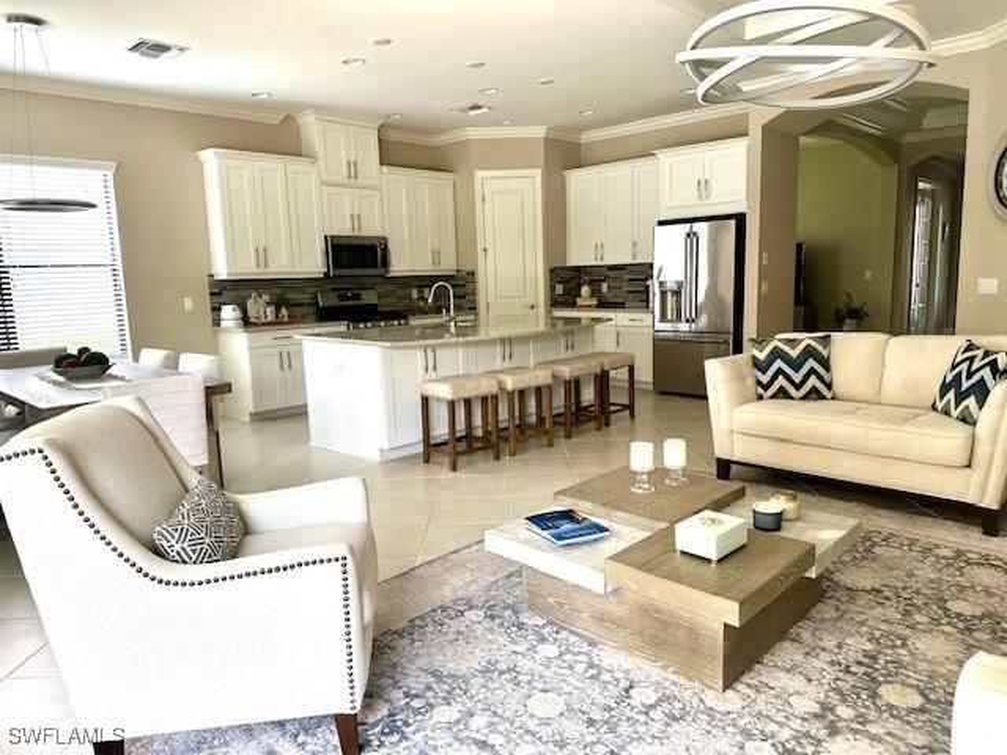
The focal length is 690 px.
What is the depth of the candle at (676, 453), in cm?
278.9
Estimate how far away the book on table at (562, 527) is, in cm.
247.7
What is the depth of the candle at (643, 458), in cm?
277.9
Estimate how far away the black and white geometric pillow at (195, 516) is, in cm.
190.7
